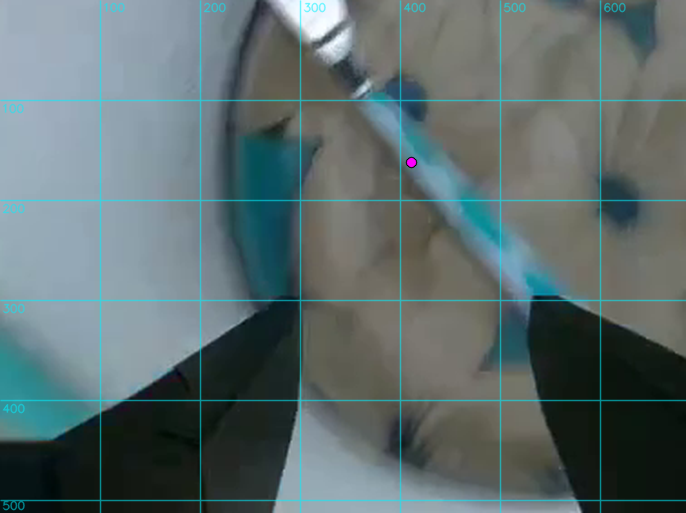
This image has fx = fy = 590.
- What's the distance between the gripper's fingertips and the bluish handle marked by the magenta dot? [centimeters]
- The separation between the fingertips and the bluish handle marked by the magenta dot measures 8.6 centimeters.
